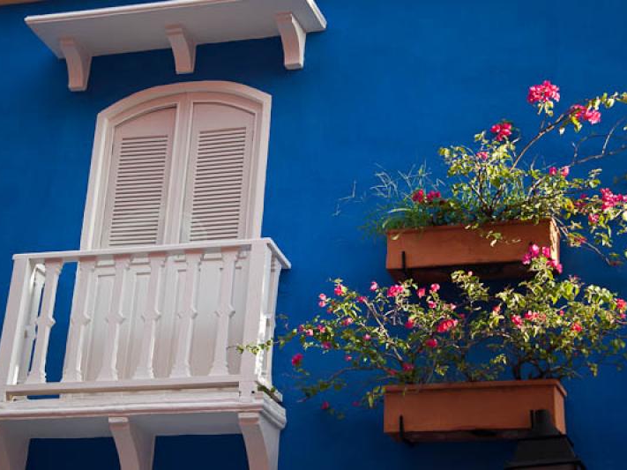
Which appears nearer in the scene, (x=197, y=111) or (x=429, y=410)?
(x=429, y=410)

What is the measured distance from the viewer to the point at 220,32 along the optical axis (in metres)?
8.20

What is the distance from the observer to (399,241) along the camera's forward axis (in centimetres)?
694

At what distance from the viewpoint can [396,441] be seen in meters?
6.81

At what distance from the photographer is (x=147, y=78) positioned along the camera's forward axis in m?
8.38

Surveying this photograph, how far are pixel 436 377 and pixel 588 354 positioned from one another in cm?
83

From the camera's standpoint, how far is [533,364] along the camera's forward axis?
655cm

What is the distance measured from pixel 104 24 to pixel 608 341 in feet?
12.4

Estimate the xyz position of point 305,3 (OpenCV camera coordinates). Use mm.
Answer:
(-50, -1441, 7859)

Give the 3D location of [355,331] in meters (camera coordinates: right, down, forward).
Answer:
(0.23, 0.52, 6.81)

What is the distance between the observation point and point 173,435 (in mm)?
7257

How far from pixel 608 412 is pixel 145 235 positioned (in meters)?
3.06

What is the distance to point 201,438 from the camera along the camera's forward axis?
23.7 feet

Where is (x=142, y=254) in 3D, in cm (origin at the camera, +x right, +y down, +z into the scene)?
(-99, 11, 730)

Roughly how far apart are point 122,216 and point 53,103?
105 cm

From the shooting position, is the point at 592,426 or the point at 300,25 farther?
the point at 300,25

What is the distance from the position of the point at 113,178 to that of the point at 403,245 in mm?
2207

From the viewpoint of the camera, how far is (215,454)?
23.5 ft

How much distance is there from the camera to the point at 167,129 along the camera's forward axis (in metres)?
8.23

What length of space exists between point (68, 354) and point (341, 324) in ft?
5.24
